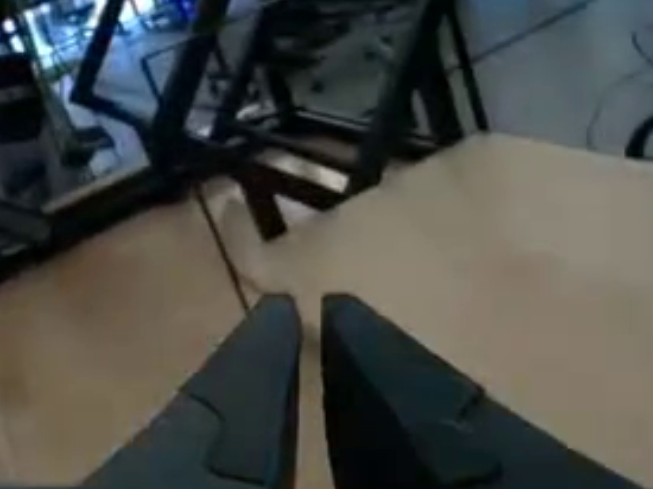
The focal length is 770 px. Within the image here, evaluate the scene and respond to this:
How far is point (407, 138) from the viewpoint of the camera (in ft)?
1.867

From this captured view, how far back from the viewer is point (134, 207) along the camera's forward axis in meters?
0.792

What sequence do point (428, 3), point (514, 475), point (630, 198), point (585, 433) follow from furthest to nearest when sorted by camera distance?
1. point (428, 3)
2. point (630, 198)
3. point (585, 433)
4. point (514, 475)

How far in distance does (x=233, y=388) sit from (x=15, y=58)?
58.4 cm

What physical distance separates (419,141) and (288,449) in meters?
0.514

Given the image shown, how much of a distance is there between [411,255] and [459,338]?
0.285 ft

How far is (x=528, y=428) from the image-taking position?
0.234 ft

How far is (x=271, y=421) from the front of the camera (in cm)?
6.9

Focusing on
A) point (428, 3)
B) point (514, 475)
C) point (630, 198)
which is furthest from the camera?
point (428, 3)

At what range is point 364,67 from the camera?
0.545m

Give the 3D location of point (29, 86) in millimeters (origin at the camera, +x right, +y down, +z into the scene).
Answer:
(-240, -127, 593)

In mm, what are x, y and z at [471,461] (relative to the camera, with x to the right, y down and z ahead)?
(11, 17, 64)

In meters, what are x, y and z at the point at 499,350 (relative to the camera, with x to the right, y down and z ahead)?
(0.070, 0.043, 0.330)

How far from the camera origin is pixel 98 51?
69.9 cm

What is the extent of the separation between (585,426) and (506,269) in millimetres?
113

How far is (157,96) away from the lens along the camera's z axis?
462mm

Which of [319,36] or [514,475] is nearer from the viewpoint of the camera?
[514,475]

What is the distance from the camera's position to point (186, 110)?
1.491ft

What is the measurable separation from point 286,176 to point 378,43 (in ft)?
0.394

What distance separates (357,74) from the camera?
0.549 m

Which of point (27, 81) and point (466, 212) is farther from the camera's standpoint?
point (27, 81)

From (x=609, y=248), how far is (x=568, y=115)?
2541mm
